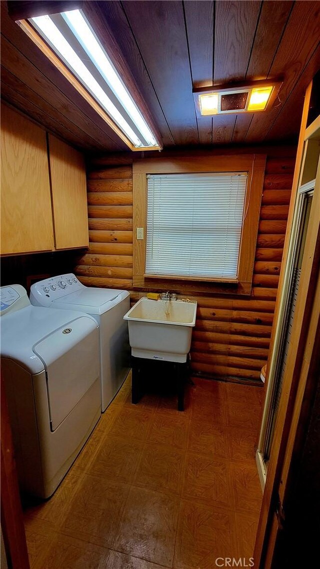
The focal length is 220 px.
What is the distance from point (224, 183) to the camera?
2.10 m

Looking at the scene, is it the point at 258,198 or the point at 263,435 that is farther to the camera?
the point at 258,198

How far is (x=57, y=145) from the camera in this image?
1830 millimetres

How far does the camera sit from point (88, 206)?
2430 mm

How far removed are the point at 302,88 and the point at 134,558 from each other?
2589 mm

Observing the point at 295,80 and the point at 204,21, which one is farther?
the point at 295,80

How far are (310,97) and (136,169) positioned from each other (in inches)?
59.7

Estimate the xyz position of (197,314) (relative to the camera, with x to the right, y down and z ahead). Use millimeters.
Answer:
(415, 330, 2396)

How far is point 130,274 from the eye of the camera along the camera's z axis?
8.13ft

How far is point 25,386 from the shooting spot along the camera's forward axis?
3.81 ft

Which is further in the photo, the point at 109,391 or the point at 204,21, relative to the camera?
the point at 109,391

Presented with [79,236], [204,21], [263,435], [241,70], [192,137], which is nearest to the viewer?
[204,21]

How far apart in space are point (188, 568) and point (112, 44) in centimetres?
242

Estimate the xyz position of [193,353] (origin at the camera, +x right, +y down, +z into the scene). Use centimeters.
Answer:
(39, 79, 250)

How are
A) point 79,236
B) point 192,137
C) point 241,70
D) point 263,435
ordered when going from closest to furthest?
1. point 241,70
2. point 263,435
3. point 192,137
4. point 79,236

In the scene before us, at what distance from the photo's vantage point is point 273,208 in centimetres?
206

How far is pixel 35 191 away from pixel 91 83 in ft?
2.66

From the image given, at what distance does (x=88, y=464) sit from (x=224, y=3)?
249 cm

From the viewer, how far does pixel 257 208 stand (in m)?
2.07

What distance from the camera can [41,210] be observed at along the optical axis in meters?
1.71

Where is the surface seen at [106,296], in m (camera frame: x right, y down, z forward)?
(-0.53, 0.12, 2.13)

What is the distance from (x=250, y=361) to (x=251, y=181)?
6.04 feet

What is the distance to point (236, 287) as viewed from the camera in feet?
7.39
